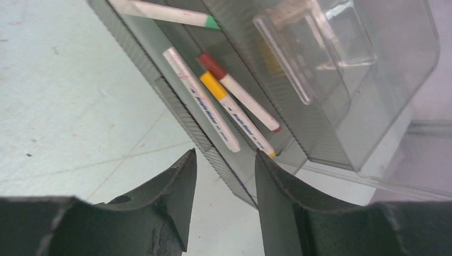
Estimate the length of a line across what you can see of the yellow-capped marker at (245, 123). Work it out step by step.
Real size ≈ 12.1 cm
Edges: (203, 73), (272, 156)
Size in the image = √((272 - 203)² + (156 - 73)²) = 108 px
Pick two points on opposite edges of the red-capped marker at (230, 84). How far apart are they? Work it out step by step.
Real size ≈ 12.1 cm
Edges: (201, 55), (279, 131)
Size in the image = √((279 - 201)² + (131 - 55)²) = 109 px
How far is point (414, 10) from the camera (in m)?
0.227
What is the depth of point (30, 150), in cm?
21.7
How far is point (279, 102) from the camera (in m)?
0.199
